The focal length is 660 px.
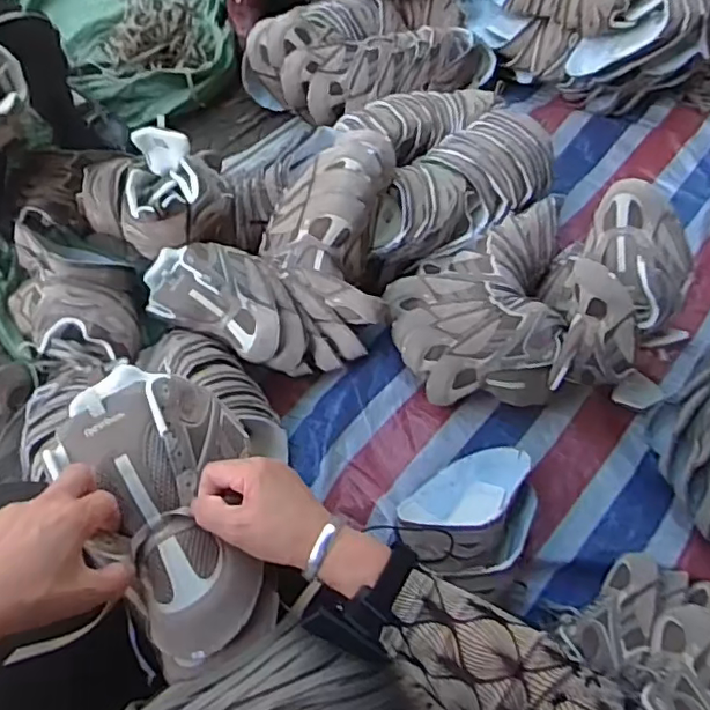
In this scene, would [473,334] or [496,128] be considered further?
[496,128]

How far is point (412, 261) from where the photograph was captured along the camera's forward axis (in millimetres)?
1179

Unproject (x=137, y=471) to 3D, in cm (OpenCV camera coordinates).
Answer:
(-16.6, 8.9, 50.0)

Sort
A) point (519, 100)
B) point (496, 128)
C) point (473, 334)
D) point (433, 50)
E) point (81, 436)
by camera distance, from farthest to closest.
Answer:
1. point (519, 100)
2. point (433, 50)
3. point (496, 128)
4. point (473, 334)
5. point (81, 436)

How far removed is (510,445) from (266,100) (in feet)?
3.000

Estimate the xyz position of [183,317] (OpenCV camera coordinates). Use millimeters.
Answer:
(-268, -59, 1026)

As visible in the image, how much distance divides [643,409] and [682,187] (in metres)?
0.626

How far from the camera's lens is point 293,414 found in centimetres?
106.6

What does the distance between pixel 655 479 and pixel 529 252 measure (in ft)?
1.320

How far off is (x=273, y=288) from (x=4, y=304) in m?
0.444

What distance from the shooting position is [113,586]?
44.9 centimetres

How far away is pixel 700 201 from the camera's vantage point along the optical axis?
1.385m

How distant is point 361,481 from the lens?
39.57 inches

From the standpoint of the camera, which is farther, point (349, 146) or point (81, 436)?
point (349, 146)

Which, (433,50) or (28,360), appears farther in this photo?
(433,50)

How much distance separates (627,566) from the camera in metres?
0.859

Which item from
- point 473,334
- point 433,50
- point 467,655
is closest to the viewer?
point 467,655

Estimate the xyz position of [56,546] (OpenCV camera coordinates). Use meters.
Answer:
(-0.187, 0.120, 0.410)

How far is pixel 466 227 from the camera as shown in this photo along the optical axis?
1.163 metres

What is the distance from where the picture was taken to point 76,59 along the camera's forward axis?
1504 millimetres

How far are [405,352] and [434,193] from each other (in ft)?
0.879

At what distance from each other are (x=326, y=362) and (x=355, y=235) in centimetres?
20.6

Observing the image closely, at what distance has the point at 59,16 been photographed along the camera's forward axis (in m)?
1.581
